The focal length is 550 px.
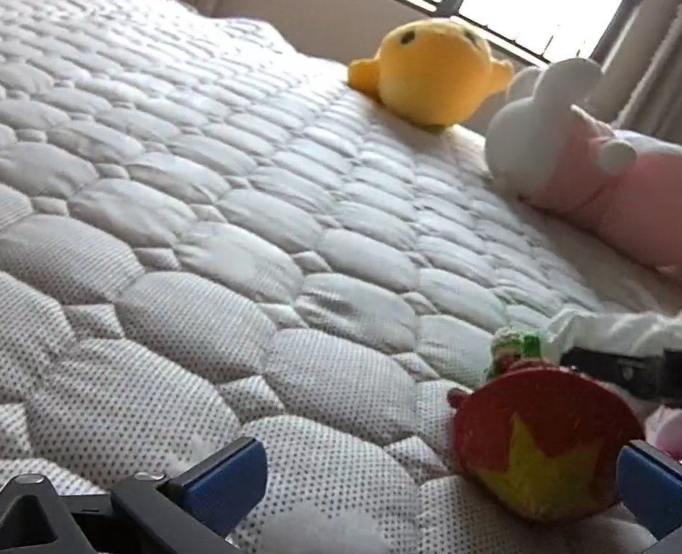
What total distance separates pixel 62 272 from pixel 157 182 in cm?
12.9

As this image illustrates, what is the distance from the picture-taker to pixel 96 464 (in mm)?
148

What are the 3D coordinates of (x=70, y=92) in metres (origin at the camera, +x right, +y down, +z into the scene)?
(-0.244, -0.162, 0.426)

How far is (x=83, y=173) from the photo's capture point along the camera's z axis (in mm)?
307

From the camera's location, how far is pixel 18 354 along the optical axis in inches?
6.66

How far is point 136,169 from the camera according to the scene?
339 millimetres

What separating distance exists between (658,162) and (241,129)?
22.25 inches

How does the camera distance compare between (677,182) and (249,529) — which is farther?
(677,182)

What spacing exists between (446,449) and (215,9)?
217.1 cm

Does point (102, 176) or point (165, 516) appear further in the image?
point (102, 176)

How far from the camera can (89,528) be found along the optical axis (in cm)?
8.2

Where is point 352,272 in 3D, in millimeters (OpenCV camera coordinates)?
(7, -3, 338)

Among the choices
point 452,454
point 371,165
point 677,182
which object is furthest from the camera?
point 677,182

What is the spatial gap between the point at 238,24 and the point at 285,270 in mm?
1049

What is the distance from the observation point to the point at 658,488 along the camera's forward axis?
0.315 ft

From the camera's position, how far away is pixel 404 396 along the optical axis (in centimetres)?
24.4

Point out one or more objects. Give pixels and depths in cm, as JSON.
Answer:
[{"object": "quilted bed", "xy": [145, 207], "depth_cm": 30.1}]

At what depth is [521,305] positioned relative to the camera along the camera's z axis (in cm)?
40.8
